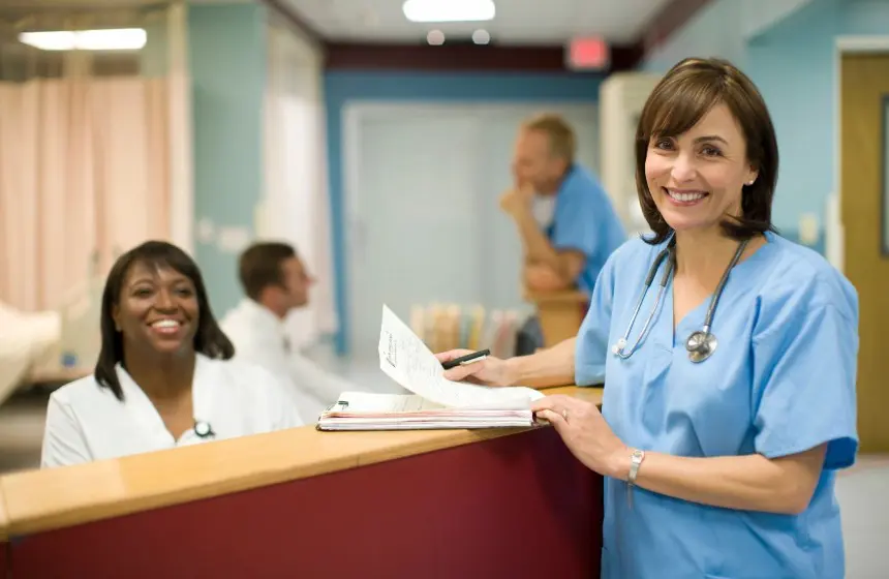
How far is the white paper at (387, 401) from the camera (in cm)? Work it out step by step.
Edges: (331, 408), (445, 408)
Actual size ≈ 15.8 cm
Size in pixels = 445 - 331 = 114 px
Focal length ≈ 860 px
Depth = focal length × actual size / size in pixels = 860 × 15.8 / 114 = 119.2 cm
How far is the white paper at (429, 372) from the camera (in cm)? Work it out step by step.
Edges: (382, 308), (542, 397)
Actual size ≈ 24.8 cm
Size in pixels = √((542 - 382)² + (397 - 308)²) = 183 px
Depth = focal length × actual size / size in pixels = 860 × 24.8 / 183 = 116.5 cm
